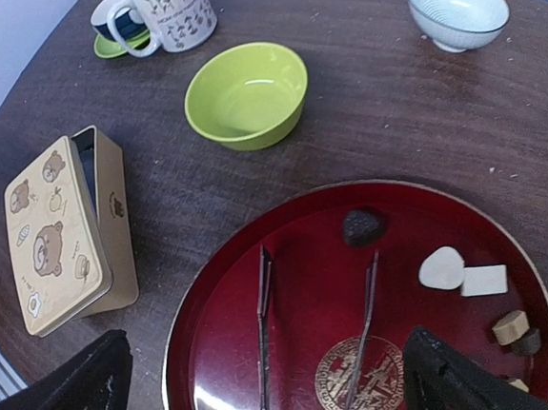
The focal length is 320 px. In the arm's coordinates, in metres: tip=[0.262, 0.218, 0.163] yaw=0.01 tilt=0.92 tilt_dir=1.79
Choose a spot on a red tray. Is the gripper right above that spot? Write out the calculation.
Red tray: at (315, 315)
Spot straight below the gripper: (318, 339)
Offset right in the image ~ -0.002 m
Offset up in the image ~ 0.019 m
Image right, in the arm's axes = (cos(yaw), sin(yaw)) = (cos(0.01), sin(0.01)) = (1.000, 0.010)
Image up, in the arm's axes = (-sin(yaw), cos(yaw)) = (-0.010, 1.000)
Move = offset right * image right + offset up * image up = -0.002 * (1.000, 0.010) + 0.019 * (-0.010, 1.000) = (-0.002, 0.019) m
Goal = tip + move = (0.262, 0.218) + (-0.002, 0.019) = (0.260, 0.237) m
Length of the move = sqrt((-0.002)**2 + 0.019**2) = 0.019 m
Lined up (within 0.02 m)? 0.019 < 0.02, so yes
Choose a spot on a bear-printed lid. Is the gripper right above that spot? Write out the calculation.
Bear-printed lid: at (59, 262)
Spot straight below the gripper: (318, 339)
Offset right in the image ~ -0.212 m
Offset up in the image ~ 0.055 m
Image right, in the arm's axes = (cos(yaw), sin(yaw)) = (cos(0.01), sin(0.01)) = (1.000, 0.010)
Image up, in the arm's axes = (-sin(yaw), cos(yaw)) = (-0.010, 1.000)
Move = offset right * image right + offset up * image up = -0.212 * (1.000, 0.010) + 0.055 * (-0.010, 1.000) = (-0.213, 0.053) m
Goal = tip + move = (0.262, 0.218) + (-0.213, 0.053) = (0.049, 0.271) m
Length of the move = sqrt((-0.213)**2 + 0.053**2) = 0.219 m
Lined up (within 0.02 m)? 0.219 >= 0.02, so no
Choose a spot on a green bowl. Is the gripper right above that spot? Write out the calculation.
Green bowl: at (246, 95)
Spot straight below the gripper: (318, 339)
Offset right in the image ~ -0.053 m
Offset up in the image ~ 0.232 m
Image right, in the arm's axes = (cos(yaw), sin(yaw)) = (cos(0.01), sin(0.01)) = (1.000, 0.010)
Image up, in the arm's axes = (-sin(yaw), cos(yaw)) = (-0.010, 1.000)
Move = offset right * image right + offset up * image up = -0.053 * (1.000, 0.010) + 0.232 * (-0.010, 1.000) = (-0.055, 0.231) m
Goal = tip + move = (0.262, 0.218) + (-0.055, 0.231) = (0.207, 0.449) m
Length of the move = sqrt((-0.055)**2 + 0.231**2) = 0.237 m
Lined up (within 0.02 m)? 0.237 >= 0.02, so no
